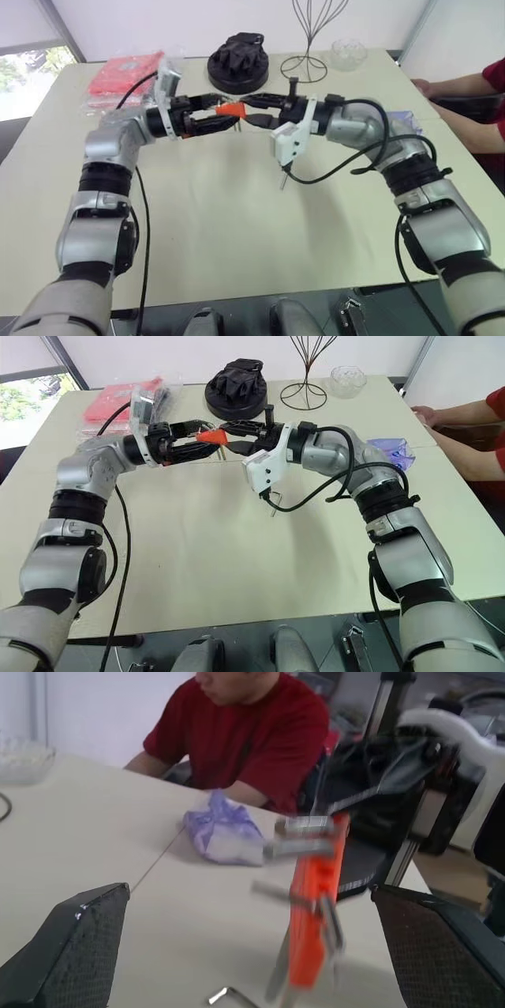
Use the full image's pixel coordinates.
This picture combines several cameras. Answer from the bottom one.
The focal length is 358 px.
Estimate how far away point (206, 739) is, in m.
0.872
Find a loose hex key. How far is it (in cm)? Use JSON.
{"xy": [247, 1005], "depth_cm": 27.9}
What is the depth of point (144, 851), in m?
0.452
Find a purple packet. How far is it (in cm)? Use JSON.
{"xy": [222, 829], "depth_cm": 44.7}
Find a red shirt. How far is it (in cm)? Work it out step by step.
Location: (241, 726)
Endpoints: (166, 708), (320, 754)
Size in pixels = √((320 - 166)² + (754 - 708)²) = 161 px
Actual size ≈ 39.6 cm
Distance = focal length × actual size / size in pixels = 358 × 39.6 / 161 = 88.1 cm
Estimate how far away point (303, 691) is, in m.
0.836
